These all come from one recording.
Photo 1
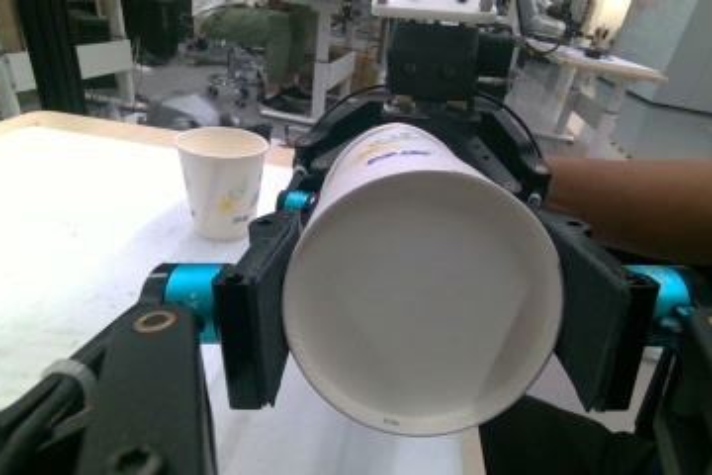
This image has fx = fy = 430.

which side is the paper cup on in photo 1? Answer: left
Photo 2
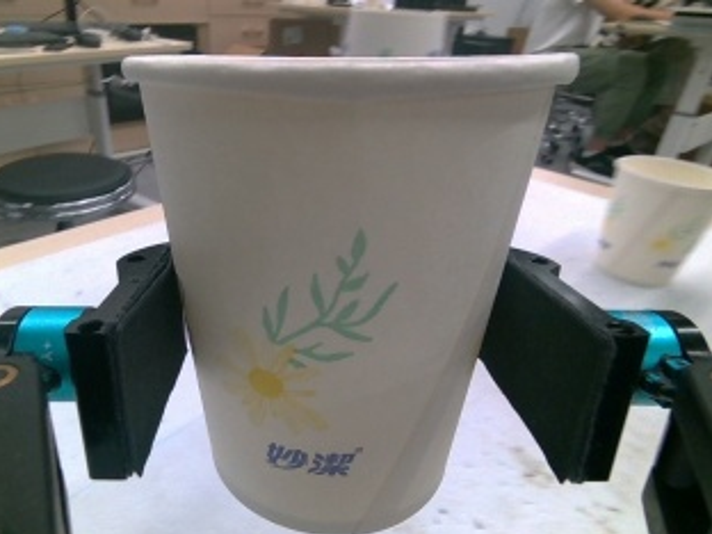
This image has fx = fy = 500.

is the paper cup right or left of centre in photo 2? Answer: right
